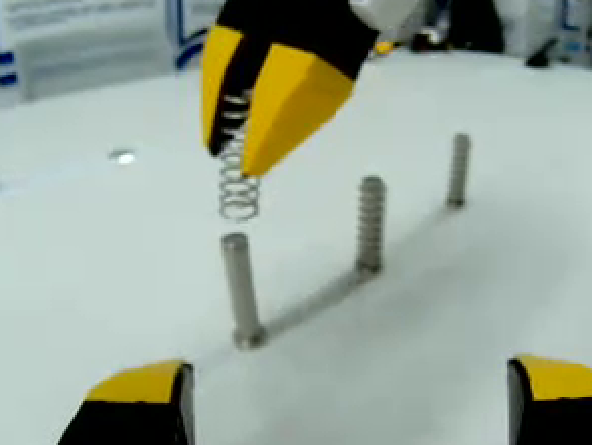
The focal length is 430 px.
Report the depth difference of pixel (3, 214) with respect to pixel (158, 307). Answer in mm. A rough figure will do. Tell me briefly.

97 mm.

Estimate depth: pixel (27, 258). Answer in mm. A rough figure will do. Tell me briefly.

Roughly 264 mm.

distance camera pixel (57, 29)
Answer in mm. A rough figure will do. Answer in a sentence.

The depth is 1639 mm.

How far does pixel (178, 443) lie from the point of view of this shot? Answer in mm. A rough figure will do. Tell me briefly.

80 mm, roughly.

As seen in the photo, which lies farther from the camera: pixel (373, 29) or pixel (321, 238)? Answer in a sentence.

Pixel (321, 238) is the farther one.

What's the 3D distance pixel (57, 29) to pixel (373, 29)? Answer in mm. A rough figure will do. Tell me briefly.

Best guess: 2078 mm.

